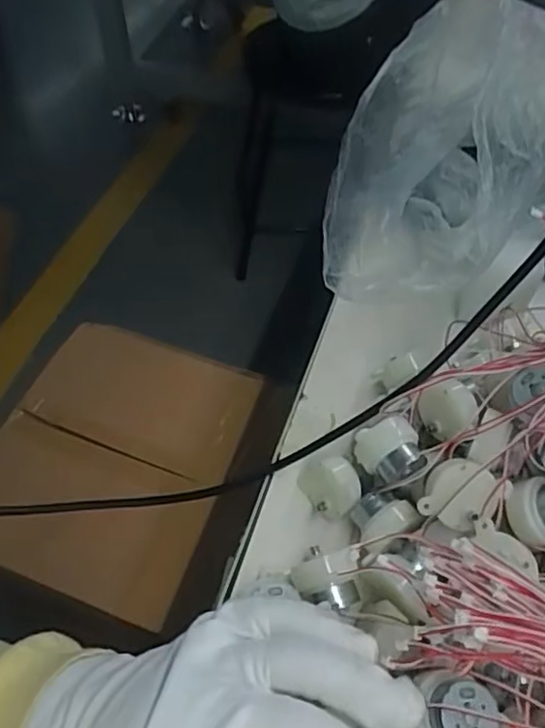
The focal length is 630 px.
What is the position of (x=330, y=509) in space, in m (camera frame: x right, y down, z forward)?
(0.031, 0.077, 0.329)

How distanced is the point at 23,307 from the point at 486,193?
6.275ft

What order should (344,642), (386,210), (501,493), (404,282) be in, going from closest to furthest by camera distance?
(344,642)
(501,493)
(404,282)
(386,210)

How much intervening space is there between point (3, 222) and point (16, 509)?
1051 millimetres

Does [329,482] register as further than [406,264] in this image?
No

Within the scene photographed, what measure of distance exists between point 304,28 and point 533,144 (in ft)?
3.014

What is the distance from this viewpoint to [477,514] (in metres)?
0.291

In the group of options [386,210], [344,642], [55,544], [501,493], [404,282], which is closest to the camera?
[344,642]

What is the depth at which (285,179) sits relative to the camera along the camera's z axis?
1.627 meters

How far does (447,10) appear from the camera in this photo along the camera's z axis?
1.418 feet

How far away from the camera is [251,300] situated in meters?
1.531

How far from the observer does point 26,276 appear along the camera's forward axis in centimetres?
131.6

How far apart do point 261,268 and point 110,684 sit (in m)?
1.238

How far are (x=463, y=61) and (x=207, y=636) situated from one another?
0.409 meters

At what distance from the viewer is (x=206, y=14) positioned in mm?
2125

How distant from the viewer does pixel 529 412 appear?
28.6cm

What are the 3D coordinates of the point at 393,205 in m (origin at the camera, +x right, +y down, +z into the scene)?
(0.085, -0.112, 0.437)

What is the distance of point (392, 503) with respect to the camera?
316 mm

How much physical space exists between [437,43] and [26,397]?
1.649 ft

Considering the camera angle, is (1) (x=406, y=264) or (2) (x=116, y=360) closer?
(1) (x=406, y=264)

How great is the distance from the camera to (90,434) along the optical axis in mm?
640

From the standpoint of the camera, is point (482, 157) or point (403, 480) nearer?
point (403, 480)

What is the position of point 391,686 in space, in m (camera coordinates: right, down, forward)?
(0.044, 0.119, 0.230)
